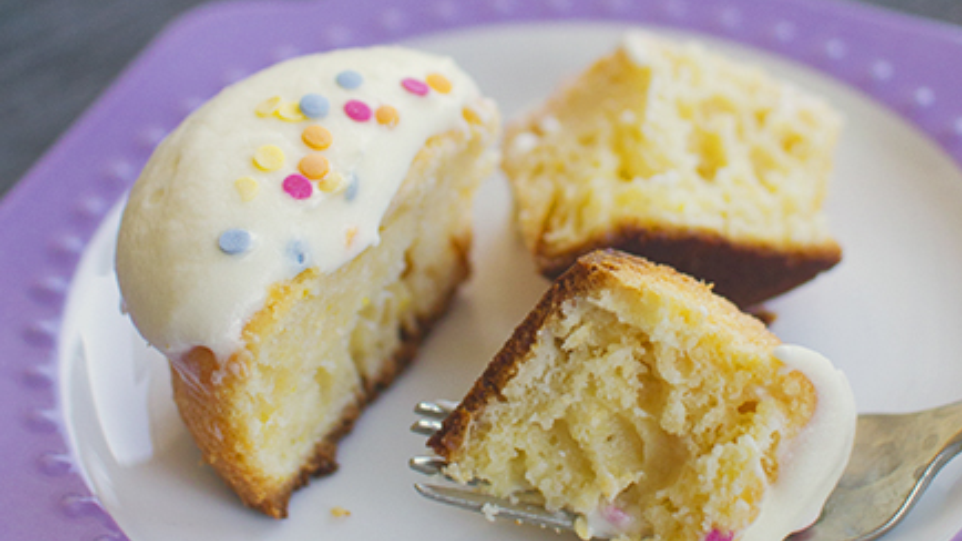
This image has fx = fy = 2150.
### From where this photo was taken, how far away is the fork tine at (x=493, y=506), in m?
0.274 meters

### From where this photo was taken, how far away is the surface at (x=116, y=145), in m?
0.318 meters

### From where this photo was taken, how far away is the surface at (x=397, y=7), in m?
0.341 meters

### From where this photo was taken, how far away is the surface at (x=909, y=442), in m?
0.277 meters

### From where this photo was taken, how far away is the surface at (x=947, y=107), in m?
0.322 meters

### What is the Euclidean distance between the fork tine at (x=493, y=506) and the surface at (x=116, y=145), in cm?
8.6 centimeters

